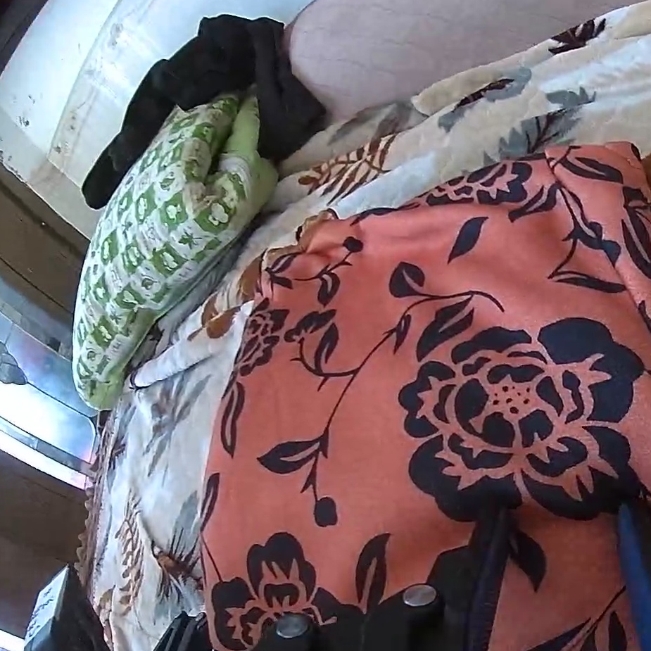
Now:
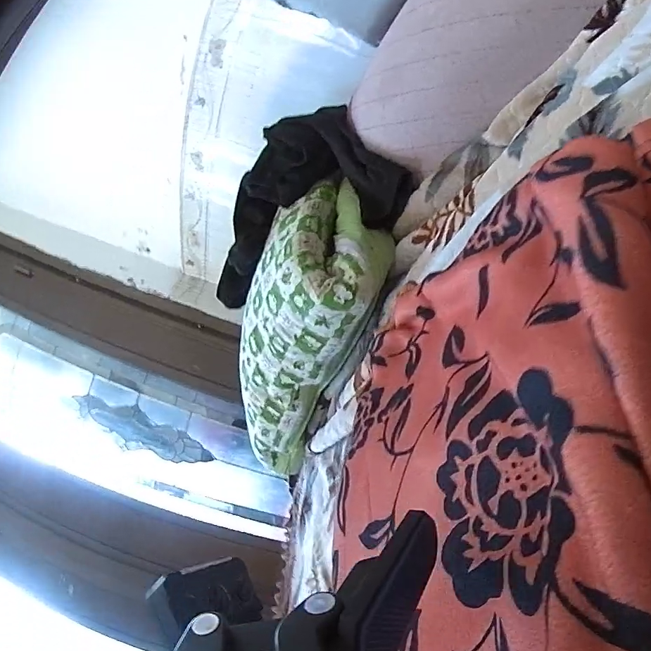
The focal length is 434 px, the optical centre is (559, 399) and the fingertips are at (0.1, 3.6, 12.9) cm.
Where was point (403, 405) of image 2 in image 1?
[324, 329]
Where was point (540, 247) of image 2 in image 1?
[553, 220]
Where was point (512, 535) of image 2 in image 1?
[512, 454]
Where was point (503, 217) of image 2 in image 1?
[502, 183]
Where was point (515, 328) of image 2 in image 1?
[534, 279]
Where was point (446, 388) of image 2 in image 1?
[404, 316]
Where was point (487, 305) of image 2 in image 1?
[471, 252]
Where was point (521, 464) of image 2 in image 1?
[513, 389]
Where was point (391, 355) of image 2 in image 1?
[299, 279]
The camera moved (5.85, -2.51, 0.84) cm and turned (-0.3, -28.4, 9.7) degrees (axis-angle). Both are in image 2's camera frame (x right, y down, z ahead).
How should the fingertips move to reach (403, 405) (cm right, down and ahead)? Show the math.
Match in image 1: (324, 329)
Lens distortion: too large to triangulate
Estimated depth ≈ 19.6 cm
Right of the camera ≈ -7.4 cm
Down from the camera ≈ 0.3 cm
From the fingertips = (right, down, depth) − fingertips = (-7.4, 0.3, 19.6) − (0.1, 3.6, 12.9) = (-7.5, -3.3, 6.7) cm
Would closing now pinch that exact spot? no
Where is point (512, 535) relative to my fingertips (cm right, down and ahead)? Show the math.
Match in image 1: (512, 454)
Lens distortion: small
Without the rotation = (512, 454) rotated by (0.3, 28.4, -9.7) degrees = (746, 444)
Parallax in x = 746 − 512 = 234 px
Pixels from centre = 746 − 559 = 187 px
Depth = (focal length × move right − pixels from centre × move ahead) / parallax = (434 × 5.85 − 187 × 0.84) / 234 = (2538.9 − 157.08) / 234 = 2381.82 / 234 = 10.2 cm
Right of the camera = (x − centre x) × depth / focal length = (512 − 559) × 10.2 / 434 = -1.1 cm
Down from the camera = (y − centre y) × depth / focal length = (535 − 399) × 10.2 / 434 = 3.2 cm
From the fingertips = (right, down, depth) − fingertips = (-1.1, 3.2, 10.2) − (0.1, 3.6, 12.9) = (-1.2, -0.4, -2.7) cm
Would closing now pinch that exact spot? maybe
